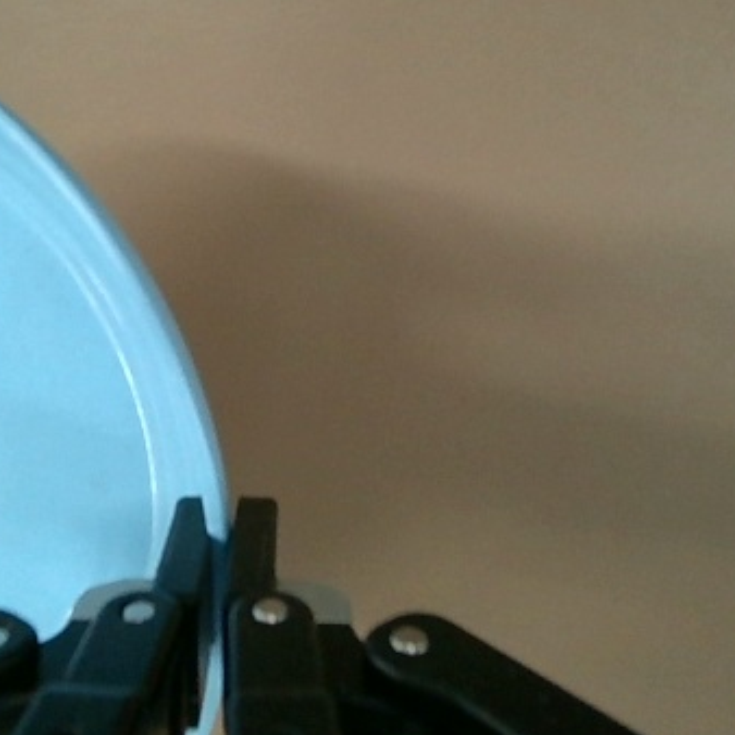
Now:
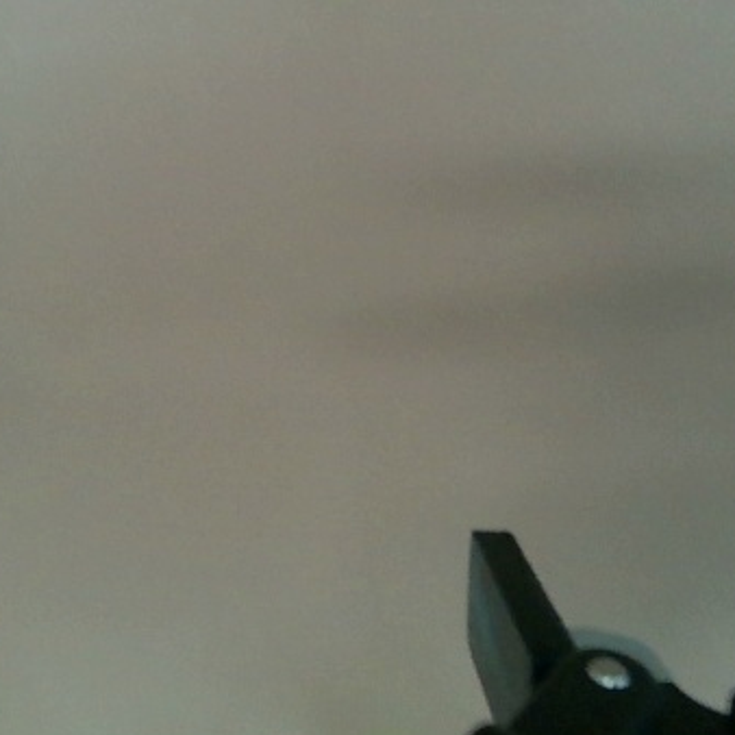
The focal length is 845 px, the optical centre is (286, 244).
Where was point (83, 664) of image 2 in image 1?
out of view
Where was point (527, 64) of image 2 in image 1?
[523, 384]
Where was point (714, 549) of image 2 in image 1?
out of view
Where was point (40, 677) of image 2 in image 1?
out of view
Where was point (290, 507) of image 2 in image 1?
out of view
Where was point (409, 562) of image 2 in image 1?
out of view
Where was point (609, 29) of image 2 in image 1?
[646, 374]
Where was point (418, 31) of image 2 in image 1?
[392, 299]
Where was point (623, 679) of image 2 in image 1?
on the gripper
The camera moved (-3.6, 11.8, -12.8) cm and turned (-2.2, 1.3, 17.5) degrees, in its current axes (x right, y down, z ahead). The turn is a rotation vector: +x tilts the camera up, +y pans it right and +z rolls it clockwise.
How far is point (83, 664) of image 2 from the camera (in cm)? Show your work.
In image 1: out of view, so can't triangulate
Estimated depth ≈ 59.6 cm
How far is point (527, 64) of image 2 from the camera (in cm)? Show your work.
In image 1: (523, 384)
Lens distortion: small
Corrected for the turn = (523, 384) rotated by (2.2, -1.3, -17.5) degrees = (528, 277)
Shift in y = 277 − 64 = 213 px
Pixels from centre = 277 − 244 = 33 px
Depth = (focal length × move down − pixels from centre × move ahead) ÷ shift = (845 × 11.8 − 33 × (-12.8)) ÷ 213 = (9971 − (-422.4)) ÷ 213 = 10393.4 ÷ 213 = 48.8 cm
